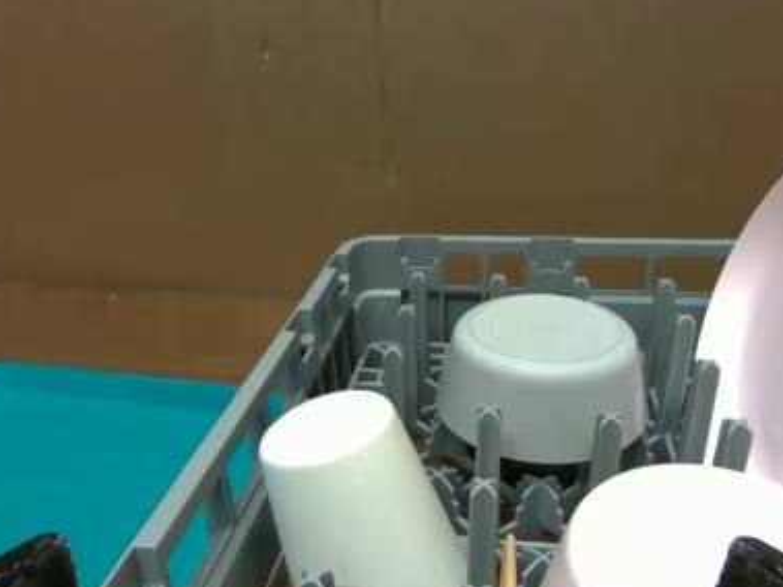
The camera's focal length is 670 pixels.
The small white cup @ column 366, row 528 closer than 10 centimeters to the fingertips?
no
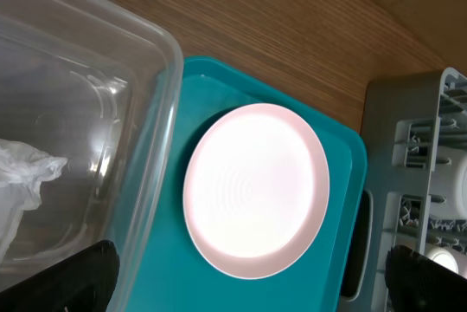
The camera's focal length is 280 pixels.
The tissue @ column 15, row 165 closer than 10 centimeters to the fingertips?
no
